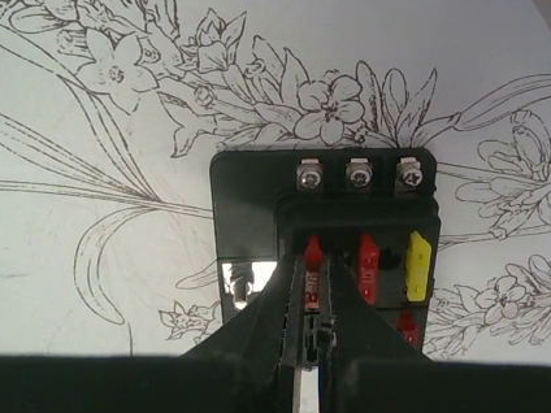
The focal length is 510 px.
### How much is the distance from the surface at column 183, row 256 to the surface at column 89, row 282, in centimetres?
3.4

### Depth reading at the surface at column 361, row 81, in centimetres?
15.0

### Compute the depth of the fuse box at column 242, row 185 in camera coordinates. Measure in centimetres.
15.9

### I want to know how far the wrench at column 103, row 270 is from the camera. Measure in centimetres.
Not in view.

